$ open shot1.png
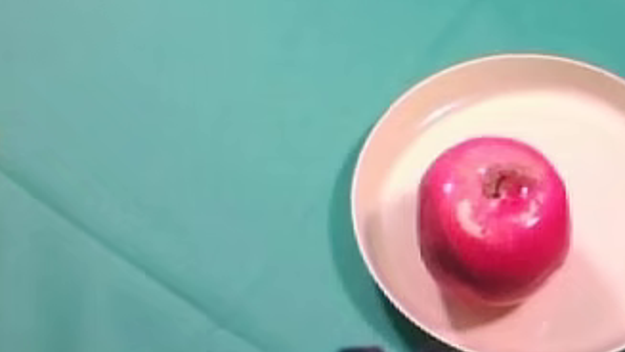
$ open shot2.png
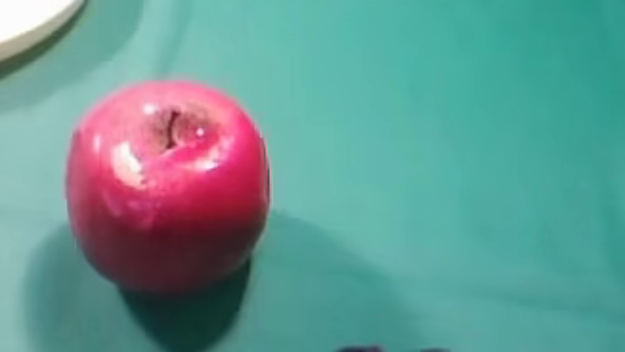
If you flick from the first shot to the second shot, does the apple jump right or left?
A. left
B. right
A.
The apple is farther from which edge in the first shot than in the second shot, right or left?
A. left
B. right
A.
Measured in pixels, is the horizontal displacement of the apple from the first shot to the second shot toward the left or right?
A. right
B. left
B.
